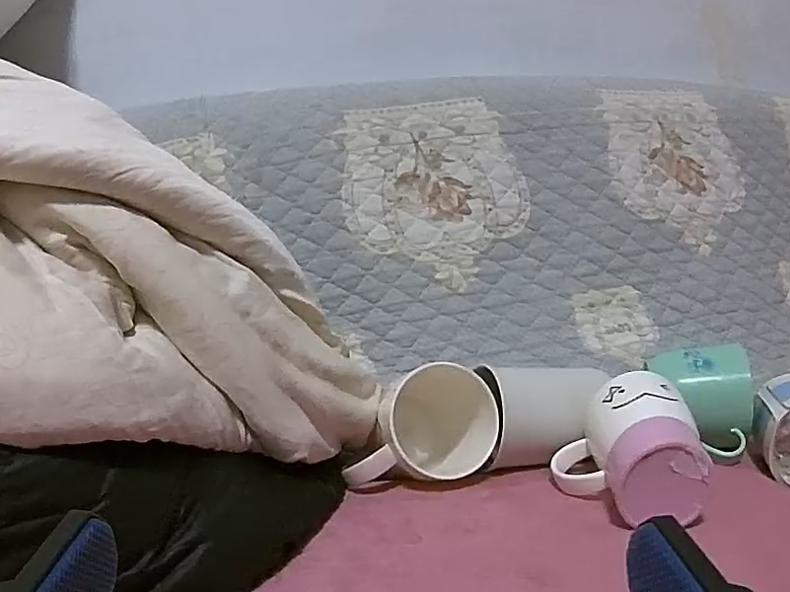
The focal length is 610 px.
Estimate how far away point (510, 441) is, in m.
0.417
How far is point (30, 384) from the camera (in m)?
0.236
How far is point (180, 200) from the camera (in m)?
0.332
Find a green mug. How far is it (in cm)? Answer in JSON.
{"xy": [712, 379], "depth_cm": 43.0}
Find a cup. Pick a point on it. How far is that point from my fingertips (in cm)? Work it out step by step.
Where the fingertips would meet: pixel (365, 499), depth: about 13.1 cm
Cup: pixel (438, 419), depth: about 42.4 cm
Forward = object depth - fingertip depth = 42.4 - 13.1 = 29.3 cm
Right of the fingertips: about 5.1 cm
Down from the fingertips: about 2.1 cm
Total distance = sqrt(forward^2 + right^2 + down^2) = sqrt(29.3^2 + 5.1^2 + 2.1^2) = 29.8 cm
